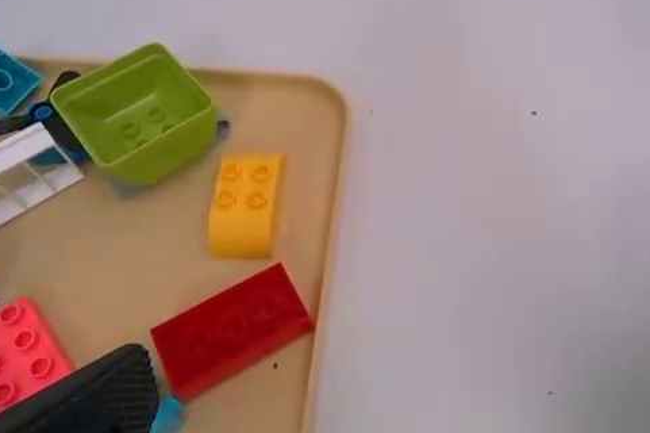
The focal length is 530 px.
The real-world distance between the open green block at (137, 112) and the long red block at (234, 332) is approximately 5.7 inches.
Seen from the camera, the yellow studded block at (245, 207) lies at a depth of 10.7 inches.
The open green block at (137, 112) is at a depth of 11.8 inches.
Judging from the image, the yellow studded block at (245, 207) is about 2.2 inches long.
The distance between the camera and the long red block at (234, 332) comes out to 9.3 inches.
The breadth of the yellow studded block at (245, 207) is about 1.3 inches.
